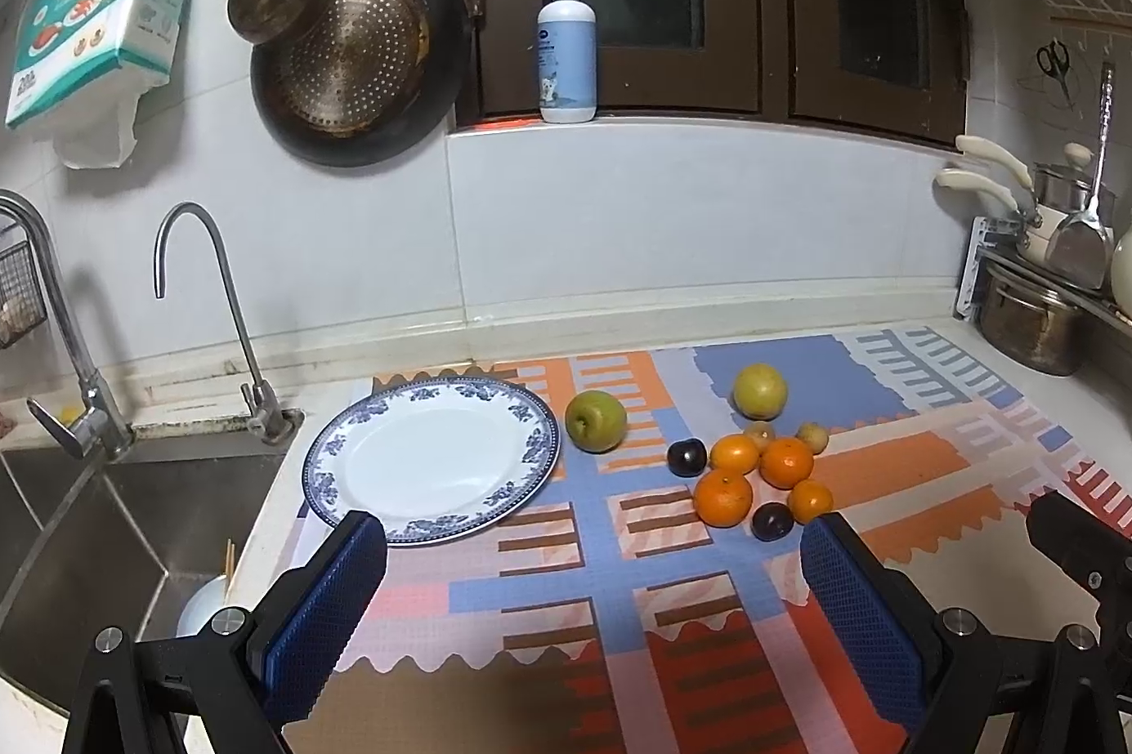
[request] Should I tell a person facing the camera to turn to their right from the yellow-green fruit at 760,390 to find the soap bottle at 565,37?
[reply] yes
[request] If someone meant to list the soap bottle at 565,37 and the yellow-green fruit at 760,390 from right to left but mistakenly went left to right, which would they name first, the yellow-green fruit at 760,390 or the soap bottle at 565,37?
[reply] the soap bottle
